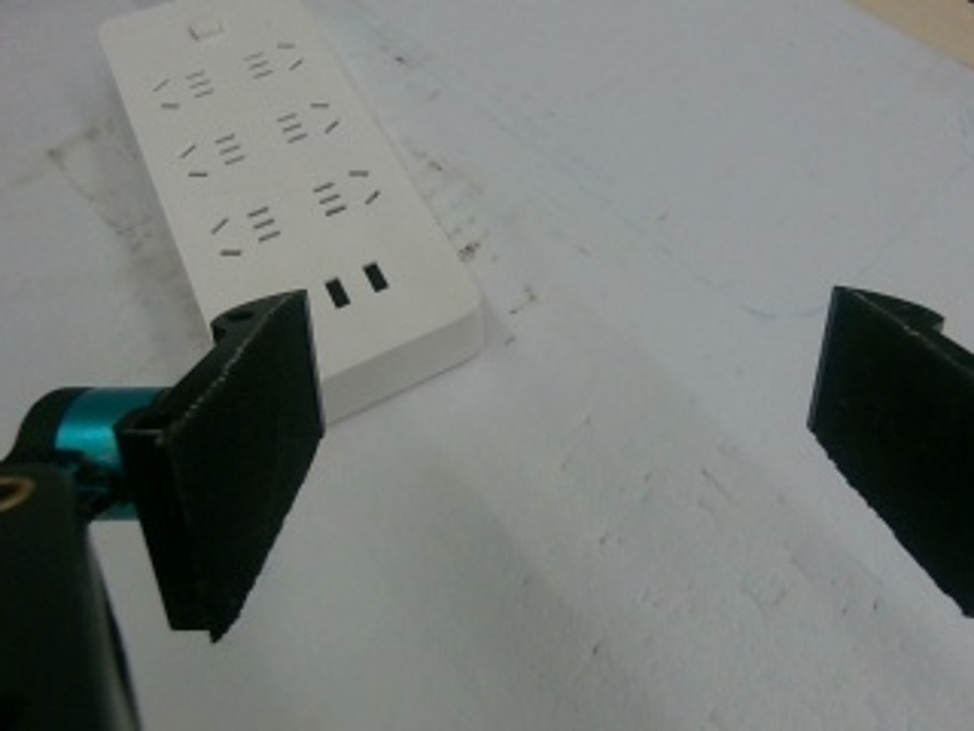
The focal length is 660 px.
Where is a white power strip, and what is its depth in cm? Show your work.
Position in the image: (296, 214)
Opposite edges: (179, 253), (382, 135)
Size in pixels = √((382 - 179)² + (253 - 135)²) = 235 px
Actual size ≈ 8.7 cm
Depth = focal length · actual size / size in pixels = 660 · 8.7 / 235 = 24.4 cm
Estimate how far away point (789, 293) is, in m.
0.26
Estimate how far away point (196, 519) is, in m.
0.07
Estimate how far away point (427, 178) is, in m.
0.29
